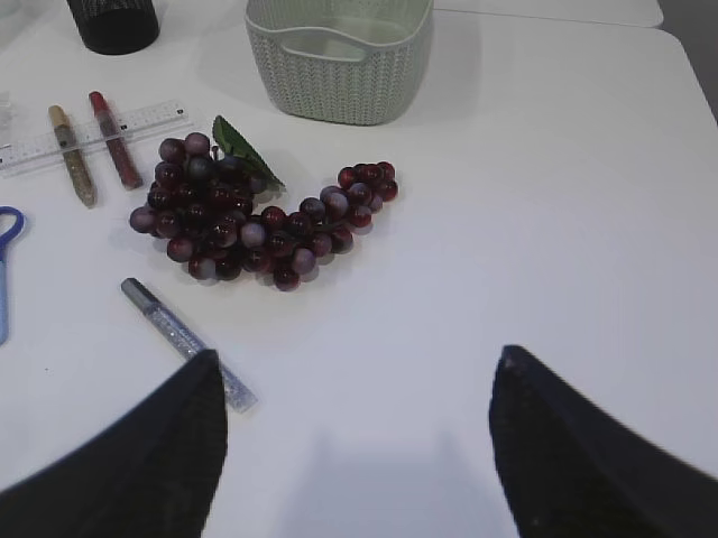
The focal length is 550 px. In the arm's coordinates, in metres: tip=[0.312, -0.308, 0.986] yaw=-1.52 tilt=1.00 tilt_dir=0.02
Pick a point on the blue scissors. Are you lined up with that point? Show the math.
Blue scissors: at (14, 232)
Going straight down, the gripper lands at: (331, 511)
Offset right in the image ≈ -0.239 m
Offset up in the image ≈ 0.196 m
Image right, in the arm's axes = (cos(yaw), sin(yaw)) = (cos(-1.52), sin(-1.52)) = (0.051, -0.999)
Image up, in the arm's axes = (-sin(yaw), cos(yaw)) = (0.999, 0.051)
Move = offset right × image right + offset up × image up = -0.239 × (0.051, -0.999) + 0.196 × (0.999, 0.051) = (0.184, 0.249) m
Target = tip + move = (0.312, -0.308) + (0.184, 0.249) = (0.496, -0.059) m
Distance to move = √(0.184² + 0.249²) = 0.310 m
Lined up (within 0.02 m)? 0.310 ≥ 0.02, so no
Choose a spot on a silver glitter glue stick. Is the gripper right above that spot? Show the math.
Silver glitter glue stick: at (165, 322)
Going straight down, the gripper lands at: (331, 511)
Offset right in the image ≈ -0.110 m
Offset up in the image ≈ 0.115 m
Image right, in the arm's axes = (cos(yaw), sin(yaw)) = (cos(-1.52), sin(-1.52)) = (0.051, -0.999)
Image up, in the arm's axes = (-sin(yaw), cos(yaw)) = (0.999, 0.051)
Move = offset right × image right + offset up × image up = -0.110 × (0.051, -0.999) + 0.115 × (0.999, 0.051) = (0.109, 0.116) m
Target = tip + move = (0.312, -0.308) + (0.109, 0.116) = (0.421, -0.192) m
Distance to move = √(0.109² + 0.116²) = 0.159 m
Lined up (within 0.02 m)? 0.159 ≥ 0.02, so no
